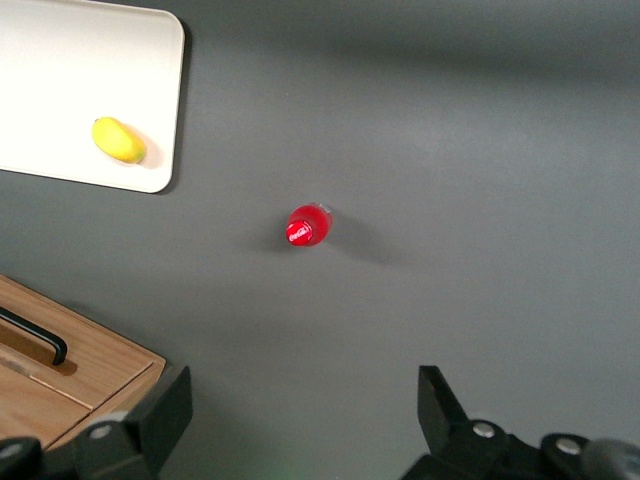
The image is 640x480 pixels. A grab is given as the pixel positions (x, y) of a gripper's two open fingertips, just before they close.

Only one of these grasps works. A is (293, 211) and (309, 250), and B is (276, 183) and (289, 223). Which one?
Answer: A

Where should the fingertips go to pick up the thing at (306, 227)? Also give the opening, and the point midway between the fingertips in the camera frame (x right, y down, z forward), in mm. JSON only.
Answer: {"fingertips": [[276, 235], [330, 223]], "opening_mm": 64, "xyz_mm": [-24, -13, 442]}

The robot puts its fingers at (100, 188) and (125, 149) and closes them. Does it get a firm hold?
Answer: No

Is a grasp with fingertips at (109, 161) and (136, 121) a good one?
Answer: Yes

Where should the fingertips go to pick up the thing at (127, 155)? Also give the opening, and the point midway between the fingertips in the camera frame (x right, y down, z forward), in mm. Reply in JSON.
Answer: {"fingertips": [[109, 158], [135, 125]], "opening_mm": 65, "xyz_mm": [-301, -147, 571]}

